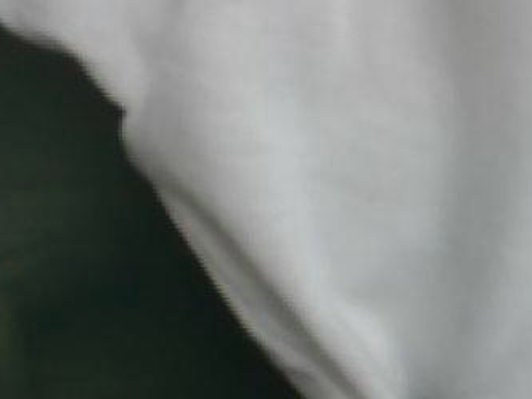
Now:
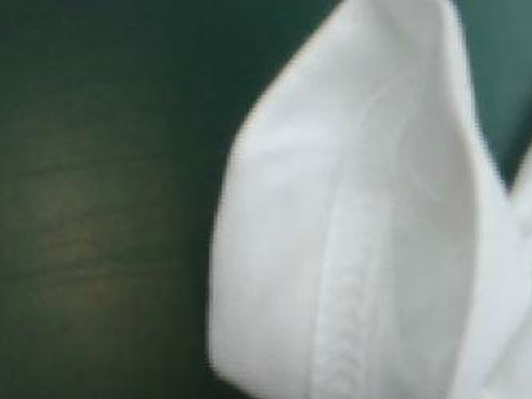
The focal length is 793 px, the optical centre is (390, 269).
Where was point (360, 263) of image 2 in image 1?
out of view
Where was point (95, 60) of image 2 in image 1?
out of view
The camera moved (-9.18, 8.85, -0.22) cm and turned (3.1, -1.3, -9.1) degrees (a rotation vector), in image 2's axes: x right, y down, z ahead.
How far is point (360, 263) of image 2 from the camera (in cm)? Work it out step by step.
In image 1: out of view, so can't triangulate
Depth ≈ 13.0 cm
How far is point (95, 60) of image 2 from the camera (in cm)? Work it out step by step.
In image 1: out of view, so can't triangulate
Depth ≈ 13.4 cm
